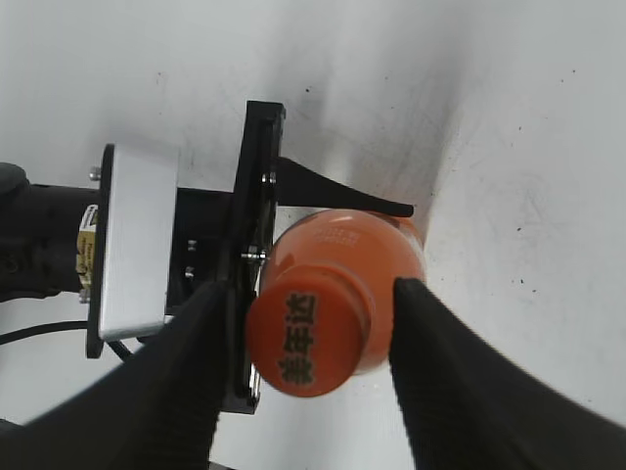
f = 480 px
(1) In tool terms, how much left/right and up/down until the tool tip points at the bottle at [320, 317]? Report lengths in centimeters. Return JSON. Count right and up as positive.
Solution: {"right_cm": 0.2, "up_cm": 0.6}
(2) Measure how far the orange cap at [305, 330] is from the gripper's fingertips. Report lengths in centimeters. Return JSON.
Solution: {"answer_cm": 0.9}
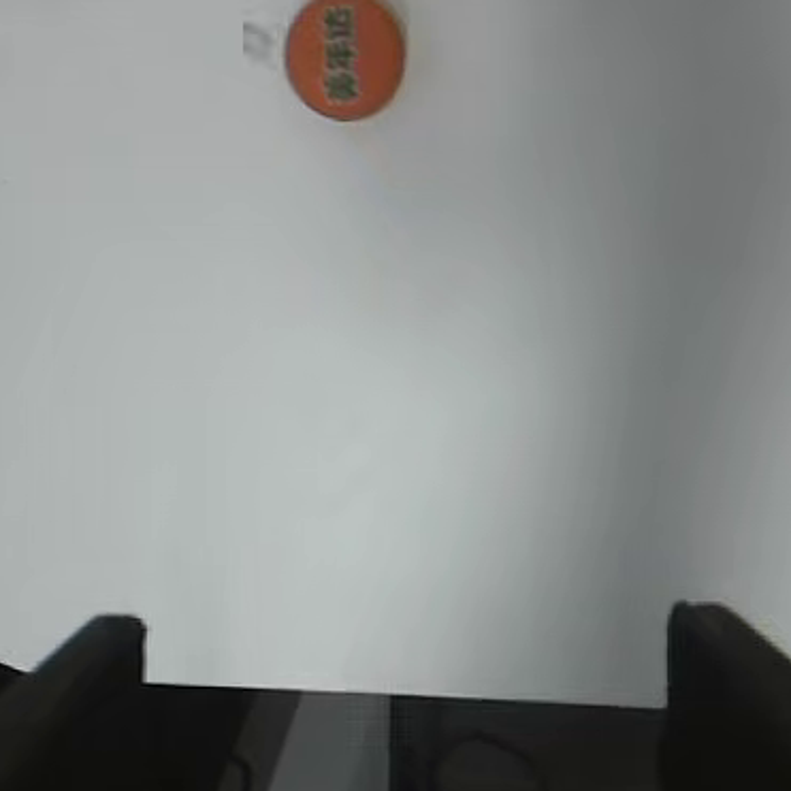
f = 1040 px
(3) In tool terms, how much left/right and up/down until the tool tip points at the orange cap at [344, 43]? Report lengths in centimeters. Return JSON. Use signs: + is right and up.
Solution: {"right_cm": -1.2, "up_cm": 6.3}
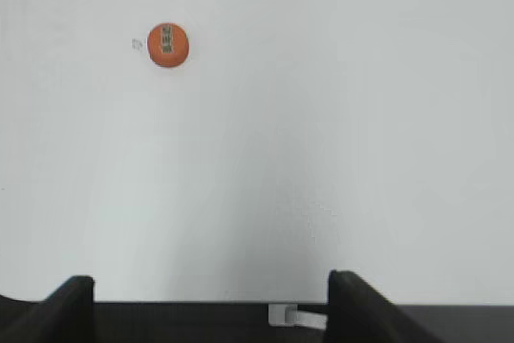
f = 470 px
(4) In tool terms, how much left/right and up/down until the tool tip points at the orange cap at [167, 42]? Report lengths in centimeters. Return JSON. Use signs: + is right and up.
Solution: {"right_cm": -2.7, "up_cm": 4.5}
